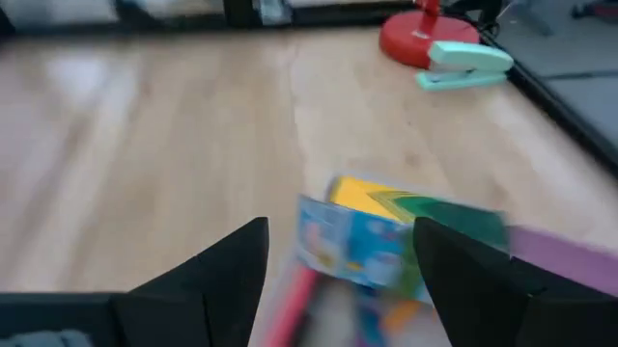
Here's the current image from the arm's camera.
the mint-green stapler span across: 0.05 m
